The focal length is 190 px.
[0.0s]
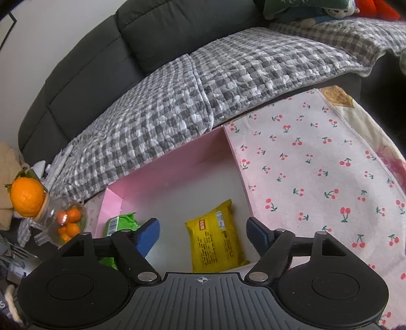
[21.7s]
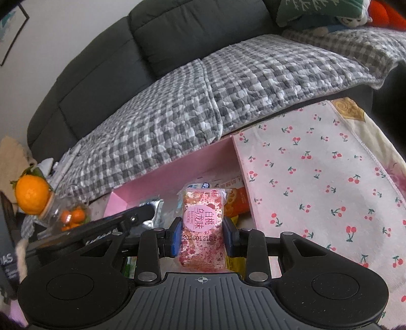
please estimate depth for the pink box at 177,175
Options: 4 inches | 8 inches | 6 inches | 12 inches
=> 12 inches
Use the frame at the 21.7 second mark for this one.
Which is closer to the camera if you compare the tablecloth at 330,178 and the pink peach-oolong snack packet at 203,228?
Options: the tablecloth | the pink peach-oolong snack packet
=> the pink peach-oolong snack packet
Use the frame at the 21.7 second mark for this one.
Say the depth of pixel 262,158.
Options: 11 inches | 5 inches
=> 11 inches
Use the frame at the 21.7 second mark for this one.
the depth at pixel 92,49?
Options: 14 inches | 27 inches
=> 27 inches
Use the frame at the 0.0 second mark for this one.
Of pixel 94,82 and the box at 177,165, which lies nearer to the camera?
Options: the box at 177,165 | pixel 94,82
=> the box at 177,165
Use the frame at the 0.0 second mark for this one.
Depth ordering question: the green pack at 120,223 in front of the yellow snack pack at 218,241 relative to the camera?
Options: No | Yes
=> No
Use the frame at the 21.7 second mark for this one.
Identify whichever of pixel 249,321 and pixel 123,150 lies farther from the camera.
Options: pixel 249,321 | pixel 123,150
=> pixel 123,150
